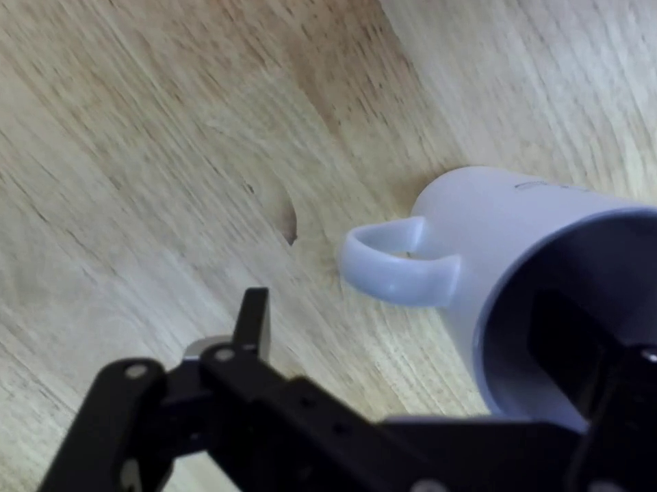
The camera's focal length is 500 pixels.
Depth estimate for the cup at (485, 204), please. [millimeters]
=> 192
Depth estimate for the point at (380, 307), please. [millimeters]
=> 288
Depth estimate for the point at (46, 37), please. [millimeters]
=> 232
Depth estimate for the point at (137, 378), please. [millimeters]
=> 104
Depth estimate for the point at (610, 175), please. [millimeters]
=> 274
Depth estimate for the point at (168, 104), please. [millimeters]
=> 246
